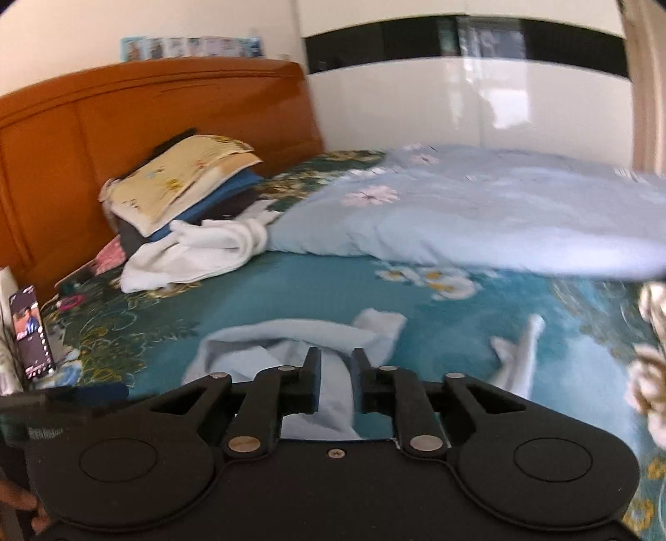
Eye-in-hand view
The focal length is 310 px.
Please estimate how far the pale blue flowered quilt seen at <479, 208> lies from the orange headboard seen at <125, 125>. Report lengths in centimetres.
99.6 cm
which one is more distant the pale blue flowered quilt seen at <479, 208> or the point at <369, 132>
the point at <369, 132>
Depth comparison between the loose white garment seen at <196, 250> and the sleeve seen at <520, 354>: which is farther?
the loose white garment
what is distance between the point at <351, 192> and the loose white garment seen at <196, 250>
Report lengths in centimetres.
38.2 cm
How far is the point at <157, 242> from where the picture was taken in centimetres?
64.8 cm
Distance of the orange headboard seen at <125, 125> from the lens in centimetres?
70.1 cm
In this image, which is closer: the point at <267, 73> or the point at <161, 168>?
the point at <161, 168>
